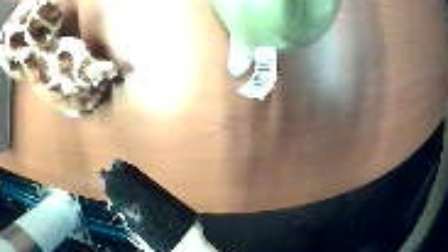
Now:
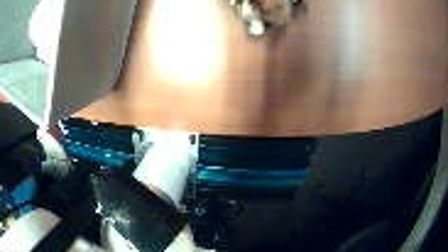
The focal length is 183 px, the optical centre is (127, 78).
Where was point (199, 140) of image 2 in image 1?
[78, 196]
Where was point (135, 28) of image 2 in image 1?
[13, 100]
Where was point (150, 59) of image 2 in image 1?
[24, 127]
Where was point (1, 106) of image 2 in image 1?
out of view
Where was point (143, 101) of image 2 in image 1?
[27, 159]
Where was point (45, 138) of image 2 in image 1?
hidden
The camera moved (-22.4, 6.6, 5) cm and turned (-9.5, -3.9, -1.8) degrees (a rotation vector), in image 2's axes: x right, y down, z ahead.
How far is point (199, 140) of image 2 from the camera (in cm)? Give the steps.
In image 1: (78, 196)
Lens distortion: too large to triangulate
Depth by eye: about 32.8 cm
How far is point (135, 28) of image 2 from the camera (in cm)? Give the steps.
In image 1: (13, 100)
Lens distortion: too large to triangulate
Depth by eye: about 30.5 cm
